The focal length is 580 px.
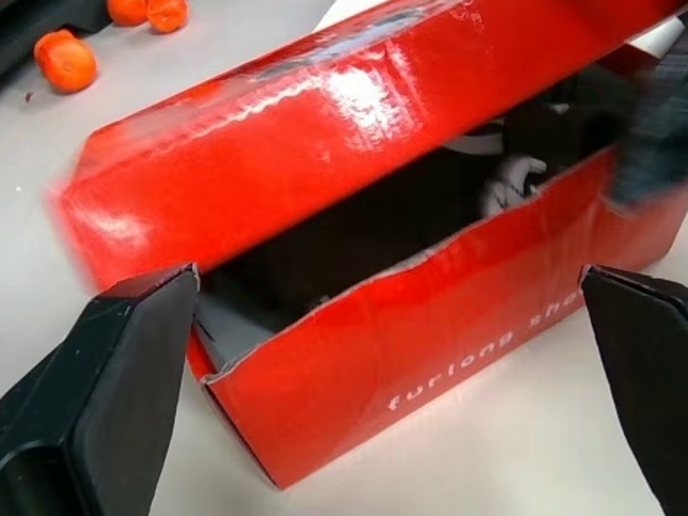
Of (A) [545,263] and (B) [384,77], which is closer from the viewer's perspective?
(B) [384,77]

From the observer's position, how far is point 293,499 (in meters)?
0.20

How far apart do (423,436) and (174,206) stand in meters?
0.13

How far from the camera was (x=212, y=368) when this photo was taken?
0.15m

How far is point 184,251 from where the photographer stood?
0.412 ft

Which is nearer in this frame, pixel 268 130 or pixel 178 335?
pixel 178 335

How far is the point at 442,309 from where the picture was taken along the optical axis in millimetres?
172

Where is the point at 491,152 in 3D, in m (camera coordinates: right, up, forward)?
(0.051, 0.036, 0.197)

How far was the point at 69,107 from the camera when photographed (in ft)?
1.36

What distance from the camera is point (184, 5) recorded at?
0.46 meters

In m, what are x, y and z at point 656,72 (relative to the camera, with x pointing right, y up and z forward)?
(0.068, 0.041, 0.124)

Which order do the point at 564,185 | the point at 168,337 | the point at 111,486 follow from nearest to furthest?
the point at 111,486 < the point at 168,337 < the point at 564,185

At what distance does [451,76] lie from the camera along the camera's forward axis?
5.33 inches

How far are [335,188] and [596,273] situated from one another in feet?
0.19

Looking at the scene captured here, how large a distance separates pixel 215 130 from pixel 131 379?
0.07 metres

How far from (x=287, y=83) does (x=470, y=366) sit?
12.6cm

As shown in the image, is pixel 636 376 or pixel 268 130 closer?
pixel 636 376

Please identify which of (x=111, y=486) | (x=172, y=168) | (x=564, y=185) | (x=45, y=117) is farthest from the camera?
(x=45, y=117)

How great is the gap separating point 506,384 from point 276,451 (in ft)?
0.29

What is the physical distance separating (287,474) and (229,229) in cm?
10.0

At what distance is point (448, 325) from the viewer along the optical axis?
179 millimetres

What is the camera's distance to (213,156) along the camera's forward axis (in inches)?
4.93

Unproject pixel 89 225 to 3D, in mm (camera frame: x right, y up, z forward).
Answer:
(-54, 7, 121)
